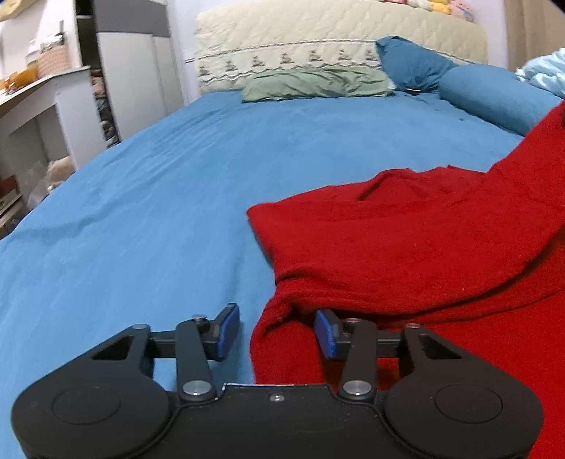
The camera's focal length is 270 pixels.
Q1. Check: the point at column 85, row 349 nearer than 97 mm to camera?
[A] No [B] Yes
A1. A

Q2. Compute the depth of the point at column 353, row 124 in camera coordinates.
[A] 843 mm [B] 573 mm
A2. B

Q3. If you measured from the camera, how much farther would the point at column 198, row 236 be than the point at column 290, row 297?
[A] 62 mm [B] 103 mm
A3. B

